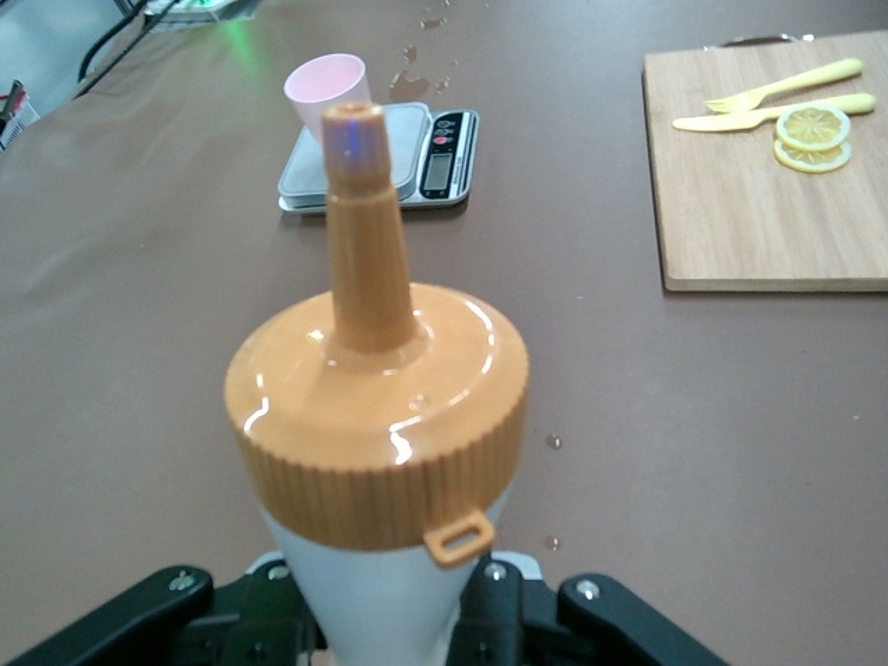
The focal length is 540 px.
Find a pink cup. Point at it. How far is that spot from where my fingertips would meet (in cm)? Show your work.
Where the fingertips would meet: at (412, 530), depth ≈ 16.4 cm
Pink cup: at (328, 79), depth ≈ 49.8 cm
Ahead = object depth − fingertip depth = 49.8 − 16.4 = 33.4 cm
Right of the fingertips ≈ -10.1 cm
Down from the fingertips ≈ -29.8 cm
Distance = √(ahead² + right² + down²) = √(33.4² + (-10.1)² + (-29.8)²) = 45.9 cm
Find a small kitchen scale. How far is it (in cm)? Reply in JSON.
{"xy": [430, 144], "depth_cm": 57.0}
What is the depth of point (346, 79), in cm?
49.5
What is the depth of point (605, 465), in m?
0.368
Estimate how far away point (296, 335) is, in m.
0.094
